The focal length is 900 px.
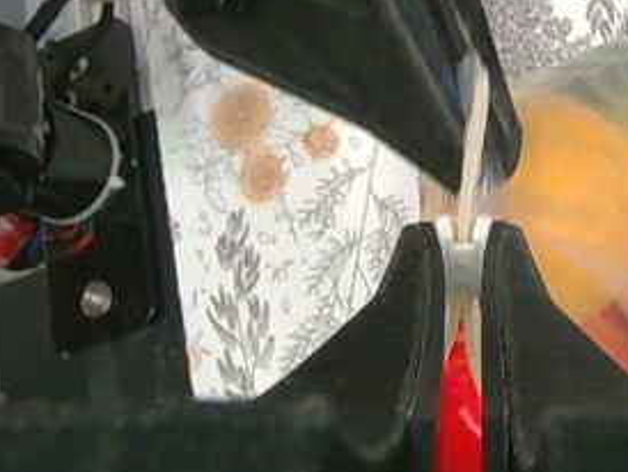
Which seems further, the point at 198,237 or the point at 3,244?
the point at 3,244

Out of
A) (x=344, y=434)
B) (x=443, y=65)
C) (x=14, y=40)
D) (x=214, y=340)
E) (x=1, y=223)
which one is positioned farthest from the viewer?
(x=1, y=223)

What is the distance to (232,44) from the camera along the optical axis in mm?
192

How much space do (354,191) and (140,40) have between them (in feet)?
0.616

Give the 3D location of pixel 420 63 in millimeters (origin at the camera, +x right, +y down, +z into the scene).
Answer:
(18, -30, 154)

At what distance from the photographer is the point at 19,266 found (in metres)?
0.573

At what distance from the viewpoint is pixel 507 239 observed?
0.136 m

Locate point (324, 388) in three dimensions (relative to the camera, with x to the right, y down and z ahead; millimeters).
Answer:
(1, 14, 85)

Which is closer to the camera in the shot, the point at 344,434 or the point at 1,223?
the point at 344,434

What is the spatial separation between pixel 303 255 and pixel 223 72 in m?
0.127

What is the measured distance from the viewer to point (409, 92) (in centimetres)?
16.0

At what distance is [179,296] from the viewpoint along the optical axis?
51.9 cm

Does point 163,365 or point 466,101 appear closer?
point 466,101

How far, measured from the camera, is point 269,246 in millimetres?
497

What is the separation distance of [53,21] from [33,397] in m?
0.227

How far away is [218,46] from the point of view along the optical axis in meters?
0.192

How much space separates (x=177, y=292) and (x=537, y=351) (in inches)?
17.31

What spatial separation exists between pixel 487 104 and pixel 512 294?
0.176 feet

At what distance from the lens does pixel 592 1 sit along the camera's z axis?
43.5cm

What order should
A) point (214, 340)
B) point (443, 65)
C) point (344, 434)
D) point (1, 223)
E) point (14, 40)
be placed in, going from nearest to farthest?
point (344, 434)
point (443, 65)
point (14, 40)
point (214, 340)
point (1, 223)

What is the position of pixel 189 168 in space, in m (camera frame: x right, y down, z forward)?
(-0.070, -0.040, 0.534)

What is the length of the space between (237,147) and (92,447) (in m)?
0.489

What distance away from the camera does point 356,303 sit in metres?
0.465
